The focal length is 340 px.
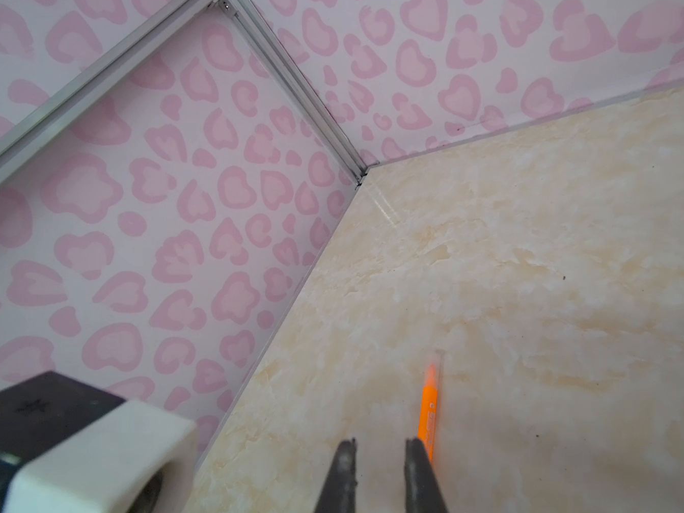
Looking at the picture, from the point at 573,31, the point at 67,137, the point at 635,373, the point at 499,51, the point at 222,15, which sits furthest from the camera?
the point at 222,15

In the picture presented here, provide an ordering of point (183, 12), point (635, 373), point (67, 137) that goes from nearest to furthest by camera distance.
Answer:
1. point (635, 373)
2. point (67, 137)
3. point (183, 12)

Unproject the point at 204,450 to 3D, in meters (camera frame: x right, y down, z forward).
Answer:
(-0.232, 0.314, 0.609)

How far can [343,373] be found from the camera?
1.426ft

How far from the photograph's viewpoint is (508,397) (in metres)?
0.286

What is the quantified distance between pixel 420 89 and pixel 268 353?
19.19 inches

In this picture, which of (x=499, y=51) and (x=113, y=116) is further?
(x=113, y=116)

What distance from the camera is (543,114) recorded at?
0.497 metres

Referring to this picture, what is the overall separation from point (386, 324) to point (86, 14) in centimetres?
56.9

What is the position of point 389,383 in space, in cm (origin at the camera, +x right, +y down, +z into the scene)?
(5.6, 13.5, 38.0)

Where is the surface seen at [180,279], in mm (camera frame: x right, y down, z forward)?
(-260, 37, 590)

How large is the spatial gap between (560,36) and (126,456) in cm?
56.2

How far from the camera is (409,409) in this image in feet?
1.128

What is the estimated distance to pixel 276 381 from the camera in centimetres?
51.4

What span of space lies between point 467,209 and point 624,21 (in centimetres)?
26.5

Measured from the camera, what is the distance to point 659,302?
0.251 meters

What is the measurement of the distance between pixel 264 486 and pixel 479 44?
614mm

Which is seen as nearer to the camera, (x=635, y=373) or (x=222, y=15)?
(x=635, y=373)

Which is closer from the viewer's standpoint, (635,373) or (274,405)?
(635,373)

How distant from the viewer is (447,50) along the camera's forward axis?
0.509 m

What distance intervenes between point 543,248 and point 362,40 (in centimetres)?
43.3

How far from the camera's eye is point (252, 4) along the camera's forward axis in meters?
0.629

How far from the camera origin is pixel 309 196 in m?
0.745
